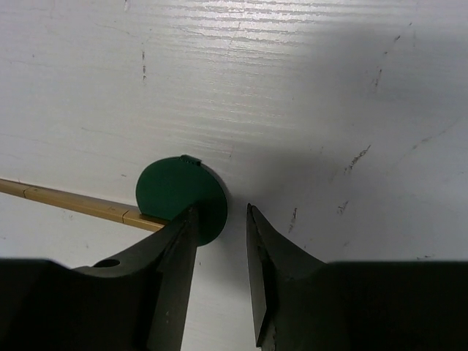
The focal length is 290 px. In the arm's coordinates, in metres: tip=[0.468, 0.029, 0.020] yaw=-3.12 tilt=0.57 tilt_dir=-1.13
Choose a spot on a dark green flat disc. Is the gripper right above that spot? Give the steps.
Dark green flat disc: at (179, 198)
Where the gripper would land: (223, 210)
Gap right in the picture ≈ -0.024 m
Gap up in the picture ≈ 0.005 m
Picture right, in the arm's axes = (cos(yaw), sin(yaw)) = (cos(-3.12), sin(-3.12)) = (-1.000, -0.022)
Picture up, in the arm's axes = (-sin(yaw), cos(yaw)) = (0.022, -1.000)
Move = gap right · picture right + gap up · picture up = -0.024 · (-1.000, -0.022) + 0.005 · (0.022, -1.000) = (0.024, -0.004) m
New position = tip + move = (0.468, 0.029) + (0.024, -0.004) = (0.492, 0.025) m
Length of the move = √(0.024² + (-0.004)²) = 0.024 m
Lined up (within 0.02 m)? 0.024 ≥ 0.02, so no
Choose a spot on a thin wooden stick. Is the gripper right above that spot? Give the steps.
Thin wooden stick: at (74, 204)
Where the gripper would land: (223, 210)
Gap right in the picture ≈ -0.096 m
Gap up in the picture ≈ -0.009 m, ignoring height (the point only appears above the landing spot because of the viewpoint)
Picture right, in the arm's axes = (cos(yaw), sin(yaw)) = (cos(-3.12), sin(-3.12)) = (-1.000, -0.022)
Picture up, in the arm's axes = (-sin(yaw), cos(yaw)) = (0.022, -1.000)
Move = gap right · picture right + gap up · picture up = -0.096 · (-1.000, -0.022) + (-0.009) · (0.022, -1.000) = (0.096, 0.011) m
New position = tip + move = (0.468, 0.029) + (0.096, 0.011) = (0.564, 0.040) m
Length of the move = √(0.096² + 0.011²) = 0.097 m
Lined up (within 0.02 m)? 0.097 ≥ 0.02, so no
